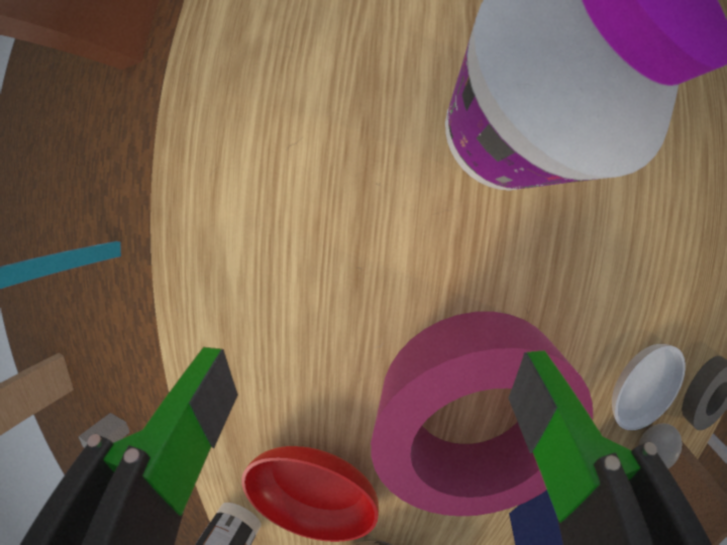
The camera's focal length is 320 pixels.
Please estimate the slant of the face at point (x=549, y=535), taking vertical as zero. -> Roughly 0 deg.
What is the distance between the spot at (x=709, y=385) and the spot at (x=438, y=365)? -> Roughly 0.24 meters.
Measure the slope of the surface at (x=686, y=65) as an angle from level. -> Roughly 90 deg.
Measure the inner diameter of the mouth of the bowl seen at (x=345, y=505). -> Roughly 0.10 meters.
